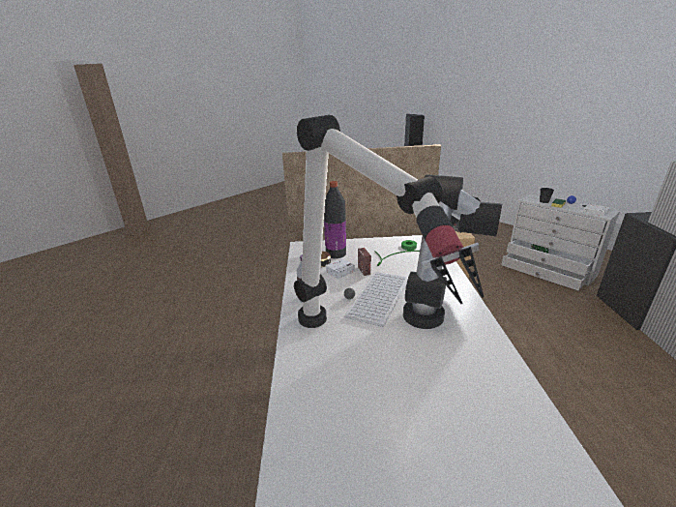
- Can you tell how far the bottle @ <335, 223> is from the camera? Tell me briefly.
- Estimated at 1.52 m.
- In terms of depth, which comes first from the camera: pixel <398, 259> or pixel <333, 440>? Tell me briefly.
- Pixel <333, 440>, I think.
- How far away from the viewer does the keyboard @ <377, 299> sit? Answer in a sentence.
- The camera is 1.29 m from the keyboard @ <377, 299>.
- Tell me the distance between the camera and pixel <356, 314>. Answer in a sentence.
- Its depth is about 1.21 m.
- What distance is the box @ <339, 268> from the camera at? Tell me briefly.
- Looks like 1.46 m.
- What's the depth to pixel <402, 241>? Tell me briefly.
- Roughly 1.68 m from the viewpoint.
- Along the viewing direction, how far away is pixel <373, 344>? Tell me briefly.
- Roughly 1.11 m.
